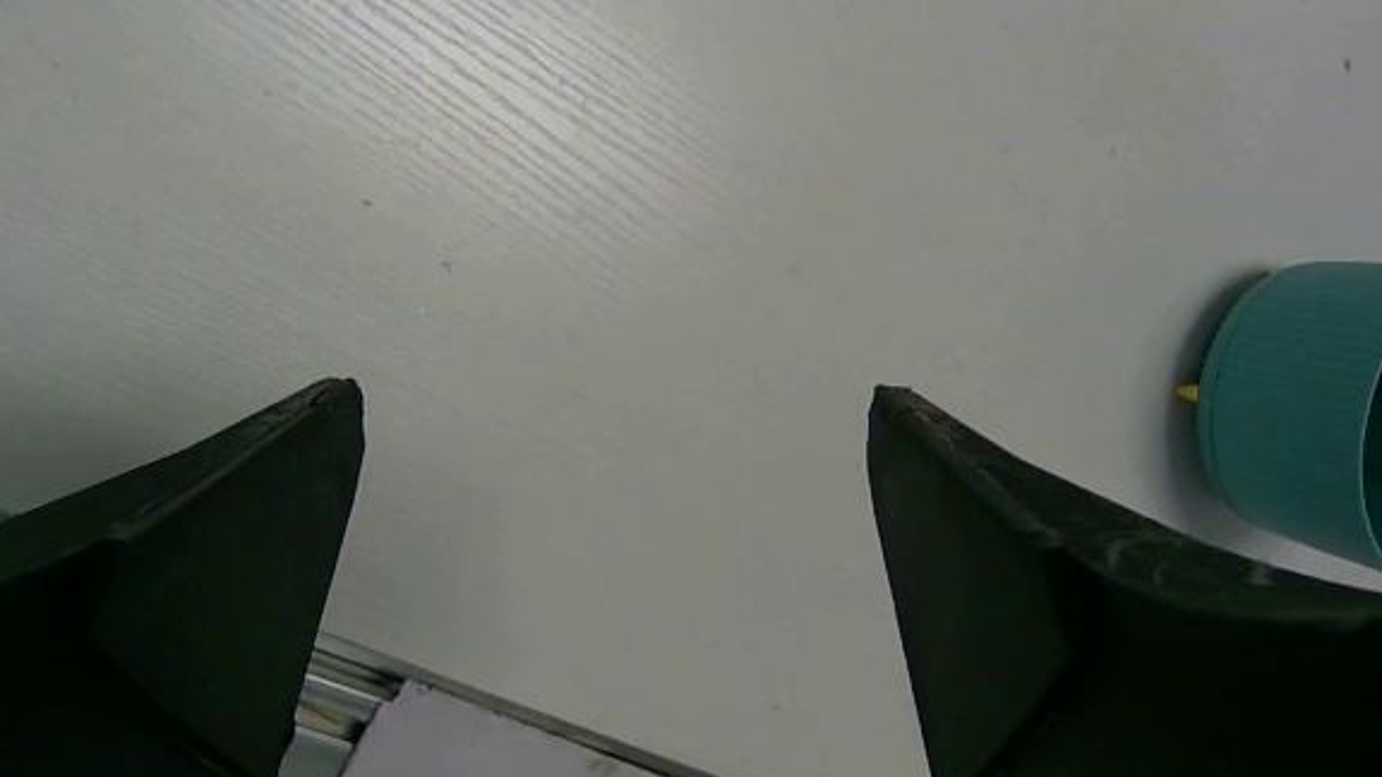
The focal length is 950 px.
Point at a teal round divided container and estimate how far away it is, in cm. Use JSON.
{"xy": [1316, 384], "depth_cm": 42.1}
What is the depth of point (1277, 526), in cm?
46.1
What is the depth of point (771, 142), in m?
0.379
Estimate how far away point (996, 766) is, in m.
0.094
